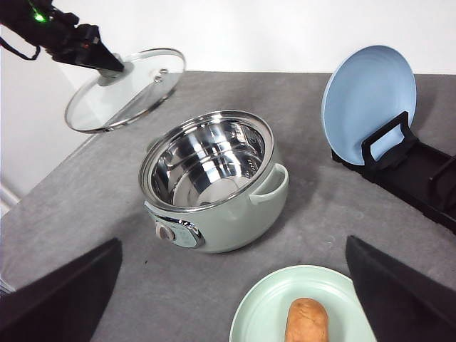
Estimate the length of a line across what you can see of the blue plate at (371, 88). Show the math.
Physical span ≈ 19.1 cm
Edges: (326, 135), (409, 65)
Span in the image = sqrt((409 - 326)^2 + (135 - 65)^2) = 109 px
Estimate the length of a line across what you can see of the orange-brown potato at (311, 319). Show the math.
Physical span ≈ 4.9 cm
Edges: (287, 319), (328, 319)
Span in the image = 328 - 287 = 41 px
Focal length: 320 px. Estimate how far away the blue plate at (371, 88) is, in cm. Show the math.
Distance from the camera = focal length * physical span / span in the image = 320 * 19.1 / 109 = 56.1 cm
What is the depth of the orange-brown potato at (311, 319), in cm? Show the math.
Distance from the camera = focal length * physical span / span in the image = 320 * 4.9 / 41 = 38.2 cm
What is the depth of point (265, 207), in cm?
49.0
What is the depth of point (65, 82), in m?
1.511
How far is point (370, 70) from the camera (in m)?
0.549
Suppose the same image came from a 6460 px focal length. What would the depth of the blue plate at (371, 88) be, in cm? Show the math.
Distance from the camera = focal length * physical span / span in the image = 6460 * 19.1 / 109 = 1132.0 cm
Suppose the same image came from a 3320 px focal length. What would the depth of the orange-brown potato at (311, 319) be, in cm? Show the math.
Distance from the camera = focal length * physical span / span in the image = 3320 * 4.9 / 41 = 396.8 cm
